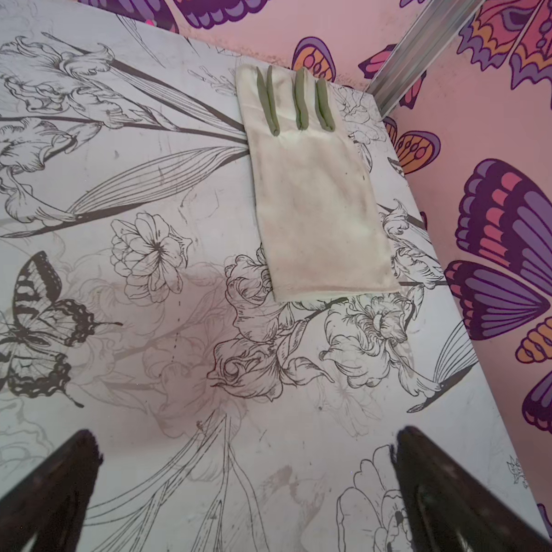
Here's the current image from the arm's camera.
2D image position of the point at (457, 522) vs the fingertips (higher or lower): lower
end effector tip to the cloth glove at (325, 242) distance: 20.7 centimetres
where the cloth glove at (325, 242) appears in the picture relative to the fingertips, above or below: above
